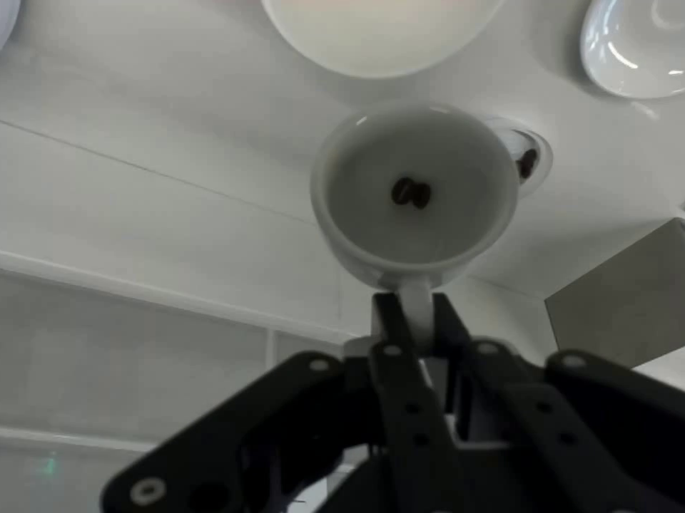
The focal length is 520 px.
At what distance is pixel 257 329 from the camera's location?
414mm

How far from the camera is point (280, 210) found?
1.475ft

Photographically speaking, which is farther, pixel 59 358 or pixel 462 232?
pixel 59 358

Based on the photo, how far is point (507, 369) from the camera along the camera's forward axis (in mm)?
119

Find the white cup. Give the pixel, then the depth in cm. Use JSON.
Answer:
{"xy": [415, 231], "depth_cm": 20.2}

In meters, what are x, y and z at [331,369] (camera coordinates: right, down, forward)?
(-0.003, 0.025, 0.117)

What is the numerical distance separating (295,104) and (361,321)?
0.197m

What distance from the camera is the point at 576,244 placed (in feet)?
1.686

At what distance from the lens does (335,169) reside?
17.3 cm

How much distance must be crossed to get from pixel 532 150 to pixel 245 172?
0.221m

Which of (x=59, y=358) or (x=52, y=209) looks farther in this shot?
(x=52, y=209)

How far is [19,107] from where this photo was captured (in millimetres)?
346

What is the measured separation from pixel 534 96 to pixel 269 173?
19.9cm

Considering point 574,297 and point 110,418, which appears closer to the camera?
point 110,418

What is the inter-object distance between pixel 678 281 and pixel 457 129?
39.5cm

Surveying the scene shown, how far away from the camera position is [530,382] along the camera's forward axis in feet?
0.357

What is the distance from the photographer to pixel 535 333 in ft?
1.876

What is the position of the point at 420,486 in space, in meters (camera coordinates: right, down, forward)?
(0.011, 0.033, 0.076)
